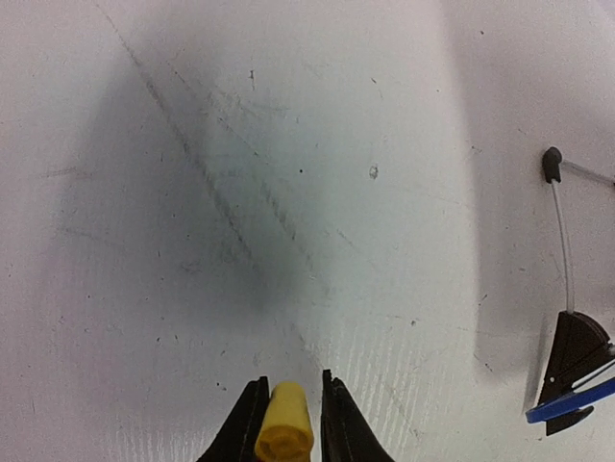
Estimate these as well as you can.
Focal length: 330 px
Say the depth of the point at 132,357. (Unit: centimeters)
9.9cm.
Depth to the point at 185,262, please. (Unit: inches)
4.2in from the camera.
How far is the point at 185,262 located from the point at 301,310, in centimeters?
It's about 4.5cm.
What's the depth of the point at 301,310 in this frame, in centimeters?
Close to 11.7cm.
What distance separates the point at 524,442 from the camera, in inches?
Roughly 5.7in.
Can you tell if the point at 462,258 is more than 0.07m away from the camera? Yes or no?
yes
